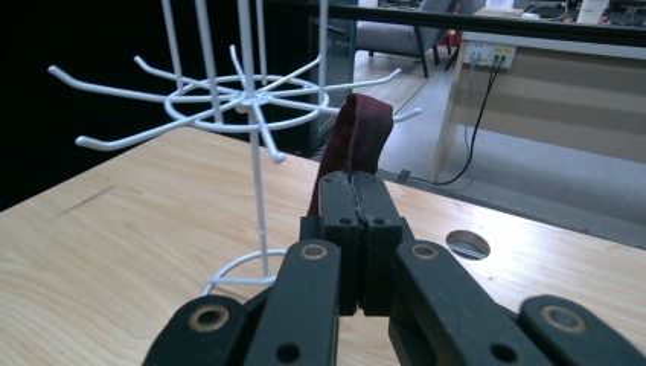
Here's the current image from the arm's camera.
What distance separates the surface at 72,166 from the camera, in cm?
79.5 centimeters
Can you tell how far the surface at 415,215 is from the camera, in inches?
16.9 inches
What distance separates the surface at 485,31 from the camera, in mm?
1128 millimeters
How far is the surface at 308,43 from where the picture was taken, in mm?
1393 millimeters
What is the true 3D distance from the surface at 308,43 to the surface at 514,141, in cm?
152.2 centimeters
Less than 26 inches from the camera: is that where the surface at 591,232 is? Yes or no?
no
